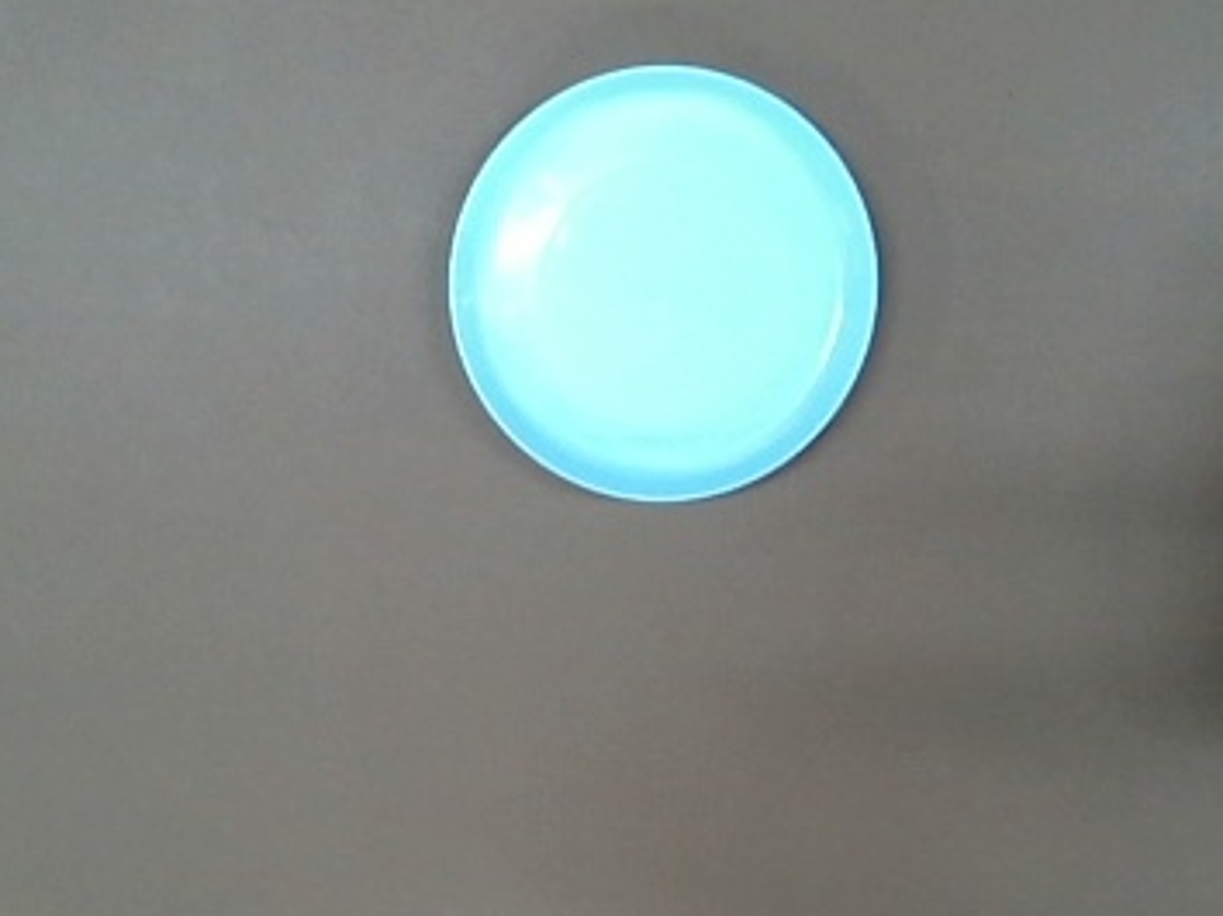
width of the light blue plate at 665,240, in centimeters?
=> ~18 centimeters
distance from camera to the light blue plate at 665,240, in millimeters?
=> ~582 millimeters
